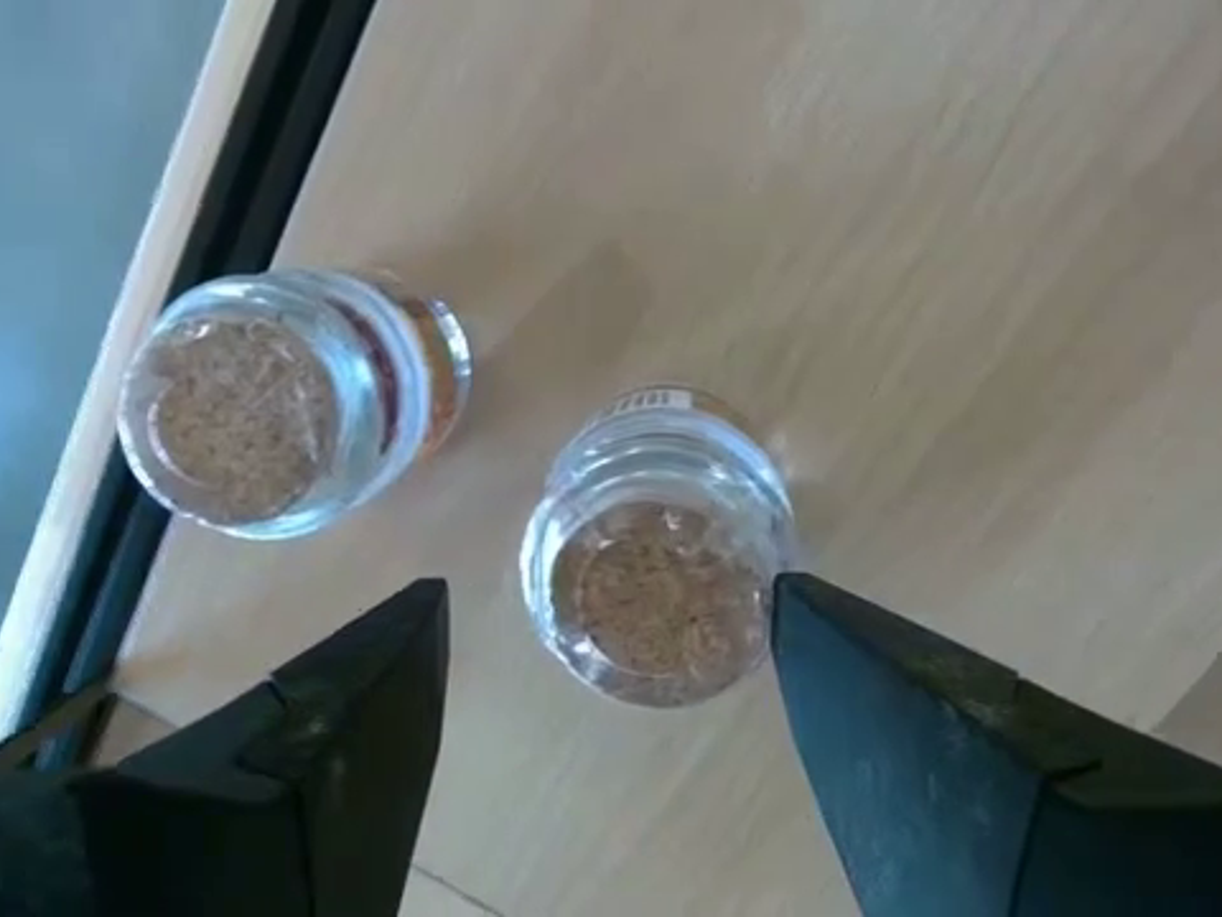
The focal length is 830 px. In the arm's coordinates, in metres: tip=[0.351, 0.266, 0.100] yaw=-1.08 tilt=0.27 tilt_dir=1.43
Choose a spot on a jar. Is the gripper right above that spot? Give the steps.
Jar: at (658, 551)
Going straight down, the gripper lands at: (606, 609)
Gap right in the image ≈ 0.006 m
Gap up in the image ≈ 0.009 m
Image right, in the arm's axes = (cos(yaw), sin(yaw)) = (cos(-1.08), sin(-1.08)) = (0.471, -0.882)
Image up, in the arm's axes = (-sin(yaw), cos(yaw)) = (0.882, 0.471)
Move = gap right * image right + gap up * image up = 0.006 * (0.471, -0.882) + 0.009 * (0.882, 0.471) = (0.011, -0.001) m
Goal = tip + move = (0.351, 0.266) + (0.011, -0.001) = (0.362, 0.265) m
Distance to move = sqrt(0.011^2 + (-0.001)^2) = 0.011 m
Lined up (within 0.02 m)? 0.011 < 0.02, so yes
